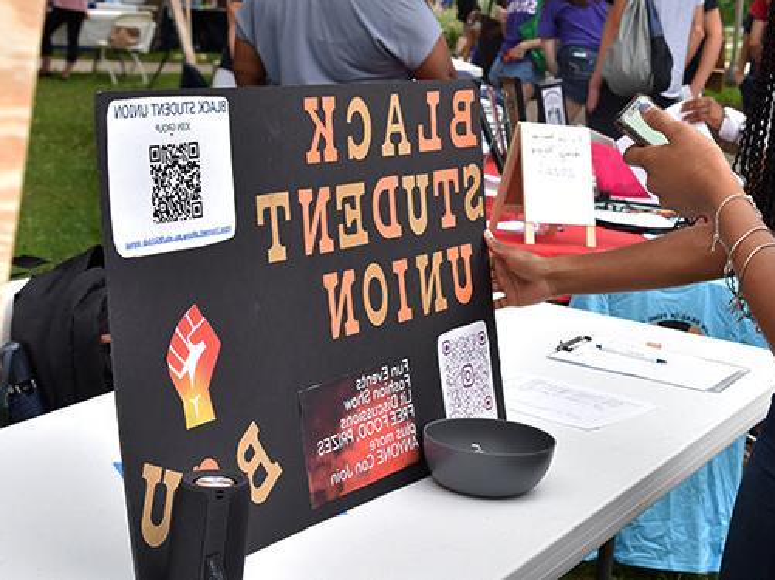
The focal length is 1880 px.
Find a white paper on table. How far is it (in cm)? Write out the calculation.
Pixel: (650, 364)
Endpoints: (556, 350), (740, 378)
Size in pixels = √((740 - 556)² + (378 - 350)²) = 186 px
True size ≈ 27.2 cm
Depth = focal length · true size / size in pixels = 1880 · 27.2 / 186 = 274.9 cm
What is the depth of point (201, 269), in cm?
202.6
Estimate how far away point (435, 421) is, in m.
2.267
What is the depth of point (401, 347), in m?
2.250
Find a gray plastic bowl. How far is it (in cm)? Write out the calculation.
Pixel: (486, 455)
Endpoints: (424, 450), (551, 460)
Size in pixels = √((551 - 424)² + (460 - 450)²) = 127 px
True size ≈ 15.0 cm
Depth = focal length · true size / size in pixels = 1880 · 15.0 / 127 = 222.0 cm
